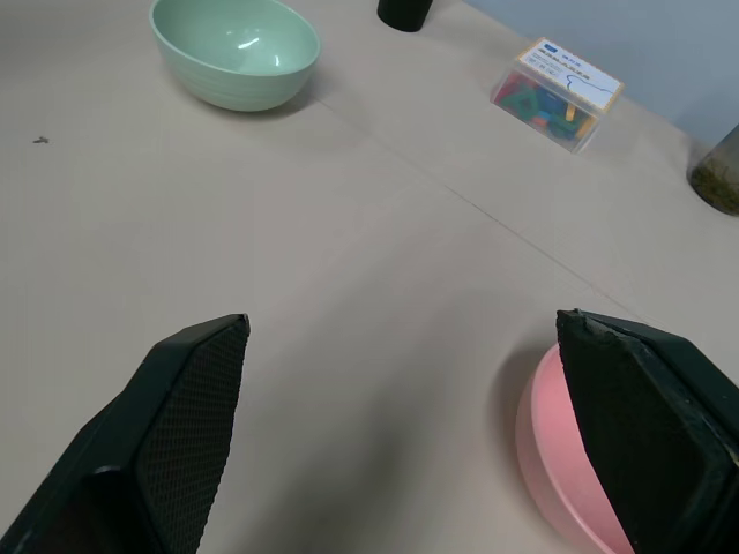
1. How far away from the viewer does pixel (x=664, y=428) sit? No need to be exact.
6 centimetres
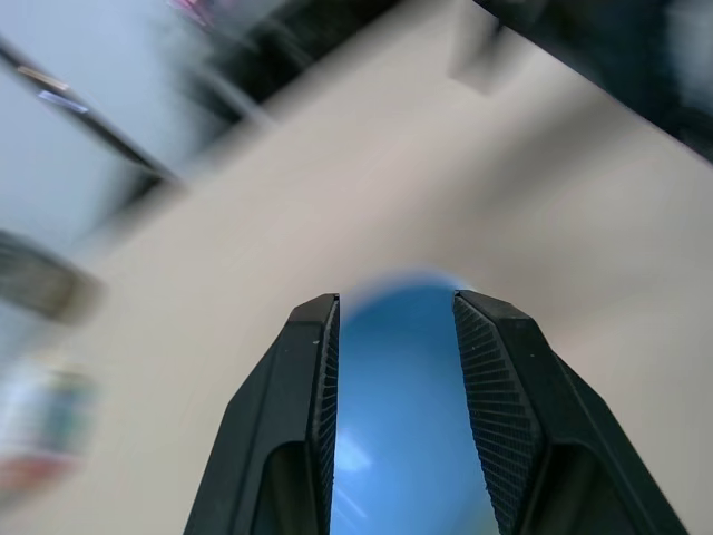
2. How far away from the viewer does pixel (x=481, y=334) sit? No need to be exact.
8 centimetres
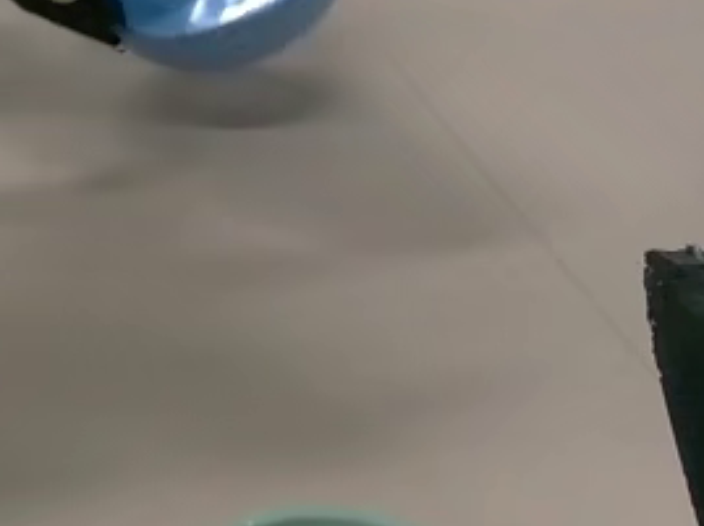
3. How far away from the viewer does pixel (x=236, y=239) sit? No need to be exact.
39 centimetres
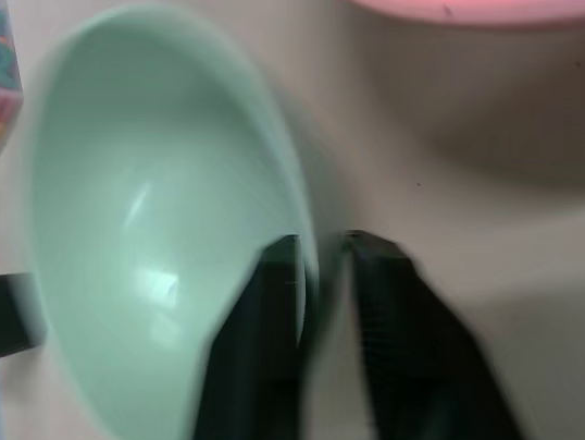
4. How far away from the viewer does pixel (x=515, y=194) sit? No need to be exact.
11 centimetres
